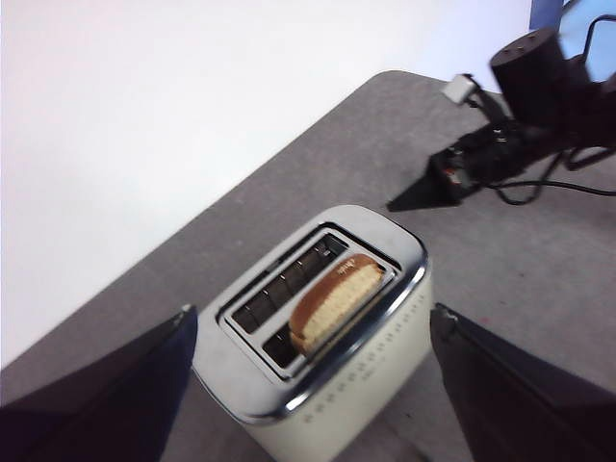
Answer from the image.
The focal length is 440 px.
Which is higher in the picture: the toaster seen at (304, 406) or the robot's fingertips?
the robot's fingertips
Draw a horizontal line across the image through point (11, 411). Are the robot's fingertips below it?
no
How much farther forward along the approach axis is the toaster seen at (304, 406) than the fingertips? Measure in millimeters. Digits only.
185
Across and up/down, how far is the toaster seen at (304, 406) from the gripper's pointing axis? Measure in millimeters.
left: 9; down: 201
